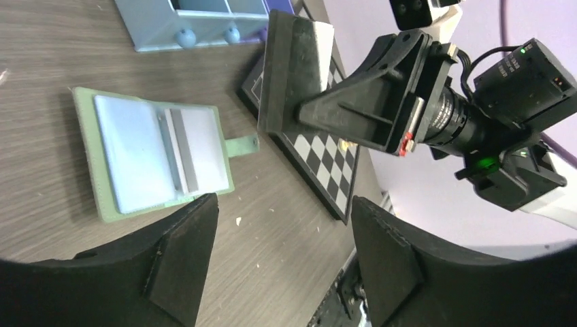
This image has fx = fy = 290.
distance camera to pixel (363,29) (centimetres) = 71.3
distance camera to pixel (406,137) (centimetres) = 23.4
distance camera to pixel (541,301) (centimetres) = 4.5
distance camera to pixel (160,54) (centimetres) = 30.6
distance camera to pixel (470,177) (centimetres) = 29.7
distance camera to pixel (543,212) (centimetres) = 31.2
